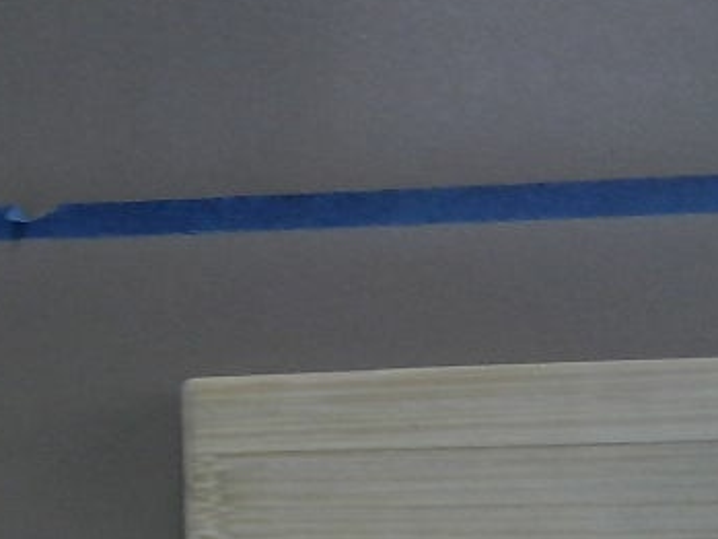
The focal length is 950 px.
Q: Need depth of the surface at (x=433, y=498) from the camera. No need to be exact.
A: 23 centimetres
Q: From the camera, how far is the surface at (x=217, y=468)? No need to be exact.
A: 23 centimetres
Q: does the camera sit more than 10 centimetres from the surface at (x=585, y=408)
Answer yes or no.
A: yes
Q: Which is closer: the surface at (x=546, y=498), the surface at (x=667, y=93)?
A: the surface at (x=546, y=498)
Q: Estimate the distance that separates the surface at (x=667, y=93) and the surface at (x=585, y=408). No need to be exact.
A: 9 centimetres
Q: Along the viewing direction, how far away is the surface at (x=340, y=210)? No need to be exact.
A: 26 centimetres
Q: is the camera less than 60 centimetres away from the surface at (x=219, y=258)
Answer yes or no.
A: yes
